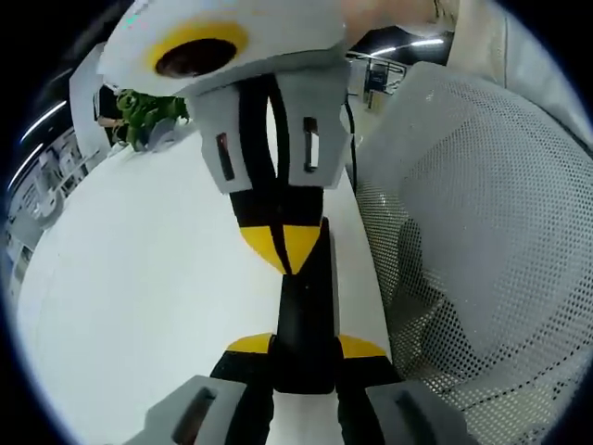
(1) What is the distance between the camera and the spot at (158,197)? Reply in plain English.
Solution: Its depth is about 0.241 metres.
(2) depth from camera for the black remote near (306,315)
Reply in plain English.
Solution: 0.126 metres or so.
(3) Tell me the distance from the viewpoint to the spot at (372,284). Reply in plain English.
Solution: It's roughly 0.156 metres from the lens.
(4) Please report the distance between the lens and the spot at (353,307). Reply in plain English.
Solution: Depth: 0.142 metres.
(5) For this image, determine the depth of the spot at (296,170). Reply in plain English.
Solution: It's roughly 0.094 metres from the lens.
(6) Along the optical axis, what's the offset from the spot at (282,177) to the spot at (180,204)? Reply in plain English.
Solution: By about 0.126 metres.
